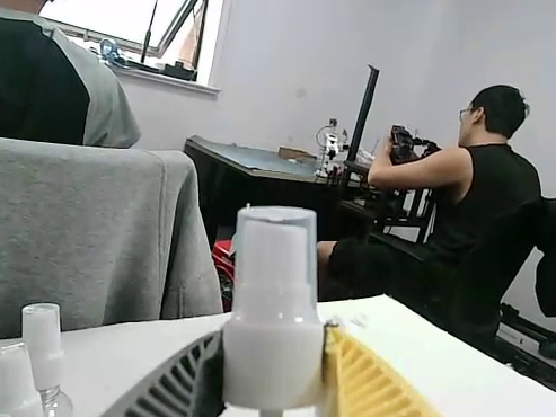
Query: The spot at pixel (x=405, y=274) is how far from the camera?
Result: Approximately 69.7 in
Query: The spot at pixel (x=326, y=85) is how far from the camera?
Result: Approximately 132.0 in
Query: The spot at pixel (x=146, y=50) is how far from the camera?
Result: Approximately 105.6 in
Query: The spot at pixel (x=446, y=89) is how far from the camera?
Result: Approximately 132.8 in
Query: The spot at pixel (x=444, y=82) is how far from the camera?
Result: Approximately 133.2 in
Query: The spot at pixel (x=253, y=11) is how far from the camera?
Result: Approximately 116.3 in
